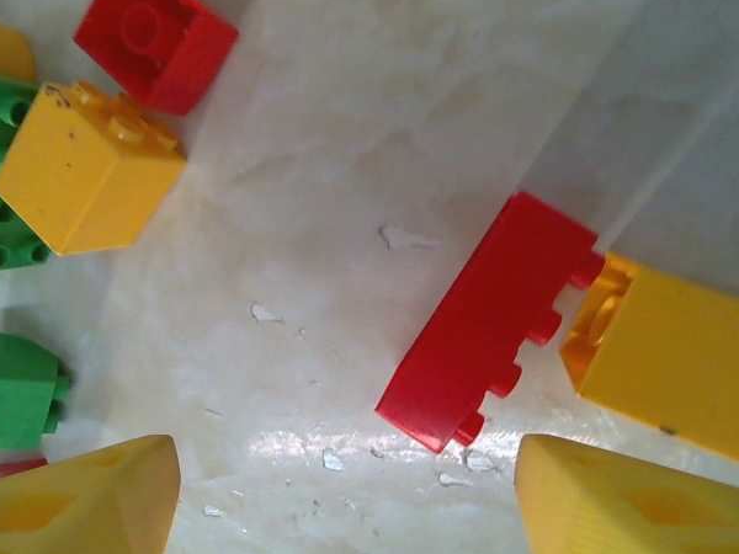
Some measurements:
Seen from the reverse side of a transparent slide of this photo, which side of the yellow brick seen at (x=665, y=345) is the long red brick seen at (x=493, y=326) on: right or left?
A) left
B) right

B) right

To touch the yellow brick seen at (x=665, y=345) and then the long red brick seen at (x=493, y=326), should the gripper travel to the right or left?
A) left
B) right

A) left

